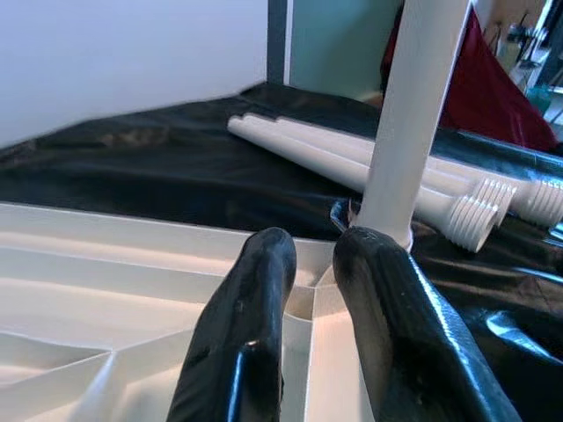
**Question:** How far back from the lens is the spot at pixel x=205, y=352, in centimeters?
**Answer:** The camera sees the spot at pixel x=205, y=352 at a depth of 6.0 cm.

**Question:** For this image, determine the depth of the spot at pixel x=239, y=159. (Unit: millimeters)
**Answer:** In this image, the depth of the spot at pixel x=239, y=159 is roughly 409 mm.

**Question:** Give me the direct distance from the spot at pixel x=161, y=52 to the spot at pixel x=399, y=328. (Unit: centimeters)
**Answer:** The real-world distance between the spot at pixel x=161, y=52 and the spot at pixel x=399, y=328 is approximately 57.5 cm.

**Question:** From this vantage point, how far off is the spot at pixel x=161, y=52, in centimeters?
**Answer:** In this image, the depth of the spot at pixel x=161, y=52 is roughly 53.2 cm.

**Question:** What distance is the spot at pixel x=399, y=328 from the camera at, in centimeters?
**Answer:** The z-distance from the camera to the spot at pixel x=399, y=328 is 6.1 cm.

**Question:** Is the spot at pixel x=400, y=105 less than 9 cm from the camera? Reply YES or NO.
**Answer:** NO

